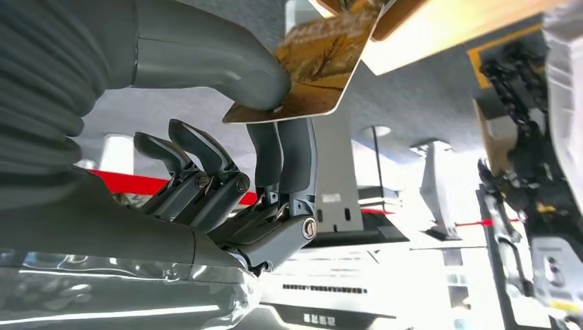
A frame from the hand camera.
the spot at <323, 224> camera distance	94.2 cm
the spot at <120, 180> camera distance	67.5 cm
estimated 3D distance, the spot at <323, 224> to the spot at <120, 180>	58.2 cm
